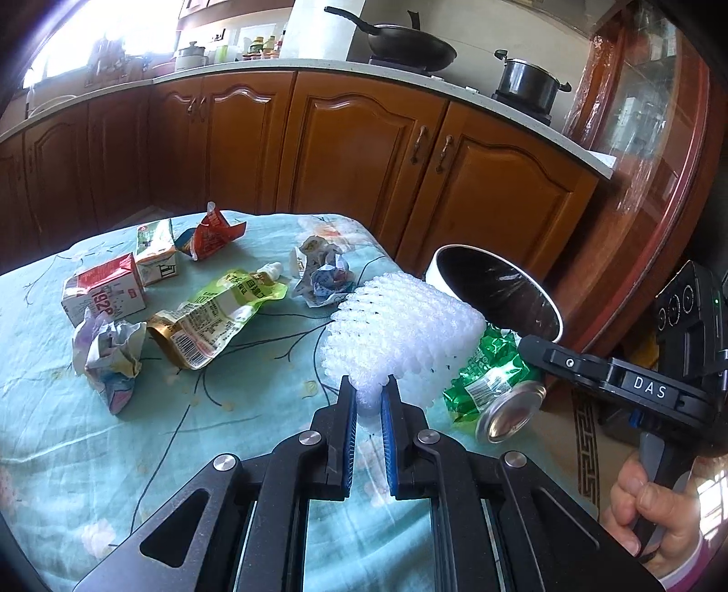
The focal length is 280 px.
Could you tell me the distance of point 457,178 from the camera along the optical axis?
0.66 meters

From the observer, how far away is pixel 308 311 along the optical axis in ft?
0.83

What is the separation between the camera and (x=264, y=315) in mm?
238

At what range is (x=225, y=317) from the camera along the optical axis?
208 millimetres

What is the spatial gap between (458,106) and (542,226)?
389mm

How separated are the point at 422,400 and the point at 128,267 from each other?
250mm

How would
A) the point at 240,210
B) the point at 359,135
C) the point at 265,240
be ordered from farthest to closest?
the point at 240,210, the point at 359,135, the point at 265,240

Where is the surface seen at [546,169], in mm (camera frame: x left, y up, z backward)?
(-454, 364, -545)

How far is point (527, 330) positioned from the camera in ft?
1.27

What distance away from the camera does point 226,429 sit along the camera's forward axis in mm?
157

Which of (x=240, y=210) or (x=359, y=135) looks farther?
(x=240, y=210)

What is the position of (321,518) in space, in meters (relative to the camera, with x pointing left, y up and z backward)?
(0.028, -0.121, -0.131)

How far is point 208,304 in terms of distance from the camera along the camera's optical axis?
0.20 m

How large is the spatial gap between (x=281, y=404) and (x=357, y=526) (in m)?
0.10

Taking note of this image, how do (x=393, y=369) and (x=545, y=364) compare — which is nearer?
(x=393, y=369)

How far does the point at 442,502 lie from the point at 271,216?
0.39 m

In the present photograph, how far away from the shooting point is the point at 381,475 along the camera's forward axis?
16.2 centimetres
